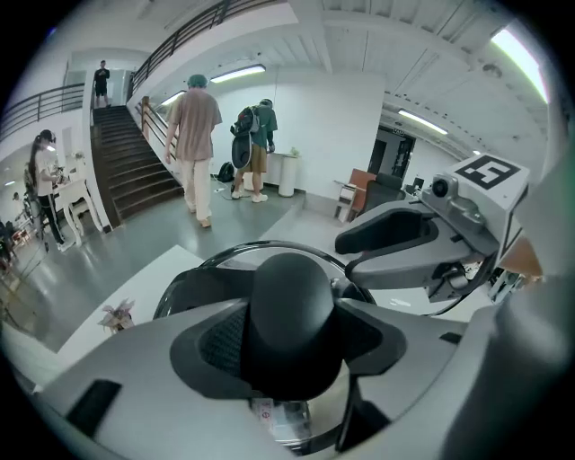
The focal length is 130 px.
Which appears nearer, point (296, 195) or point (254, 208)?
point (254, 208)

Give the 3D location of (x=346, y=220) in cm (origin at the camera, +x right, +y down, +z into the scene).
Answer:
(100.1, -21.0, 230.3)

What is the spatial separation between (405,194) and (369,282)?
6.482ft

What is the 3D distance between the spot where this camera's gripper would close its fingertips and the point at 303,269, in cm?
2.3

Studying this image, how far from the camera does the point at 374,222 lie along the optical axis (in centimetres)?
12.4

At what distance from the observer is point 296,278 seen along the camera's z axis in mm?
105

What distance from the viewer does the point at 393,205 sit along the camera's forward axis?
0.13m

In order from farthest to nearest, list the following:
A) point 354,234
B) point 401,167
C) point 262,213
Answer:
point 401,167
point 262,213
point 354,234

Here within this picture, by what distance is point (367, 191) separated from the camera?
154.3cm

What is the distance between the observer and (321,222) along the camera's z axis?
2326 mm

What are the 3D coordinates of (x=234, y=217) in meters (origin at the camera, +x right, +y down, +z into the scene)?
(-0.707, -0.184, 1.645)

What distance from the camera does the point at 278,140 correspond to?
7.848ft

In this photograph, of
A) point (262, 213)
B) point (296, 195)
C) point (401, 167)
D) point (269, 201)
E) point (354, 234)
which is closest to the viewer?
point (354, 234)

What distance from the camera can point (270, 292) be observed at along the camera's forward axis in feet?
0.33

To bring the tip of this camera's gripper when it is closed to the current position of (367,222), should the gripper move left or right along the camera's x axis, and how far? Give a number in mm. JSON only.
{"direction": "right", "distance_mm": 71}

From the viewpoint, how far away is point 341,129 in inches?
78.44

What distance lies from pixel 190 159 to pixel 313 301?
1718mm

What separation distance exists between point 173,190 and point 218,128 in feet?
6.36

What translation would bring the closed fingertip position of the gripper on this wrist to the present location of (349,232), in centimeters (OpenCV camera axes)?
(5.0, -5.4, 1.7)

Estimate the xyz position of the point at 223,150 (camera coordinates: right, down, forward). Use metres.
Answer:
(-1.619, -1.996, 2.819)

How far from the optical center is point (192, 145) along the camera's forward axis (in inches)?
42.34

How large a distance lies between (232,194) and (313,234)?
146.1cm

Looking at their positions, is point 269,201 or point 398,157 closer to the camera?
point 269,201

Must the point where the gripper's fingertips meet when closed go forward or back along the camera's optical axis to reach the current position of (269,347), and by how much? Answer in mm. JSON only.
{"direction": "back", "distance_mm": 33}

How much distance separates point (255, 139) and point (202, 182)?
938 mm

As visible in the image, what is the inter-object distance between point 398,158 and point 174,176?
664.4cm

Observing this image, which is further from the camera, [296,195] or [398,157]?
[398,157]
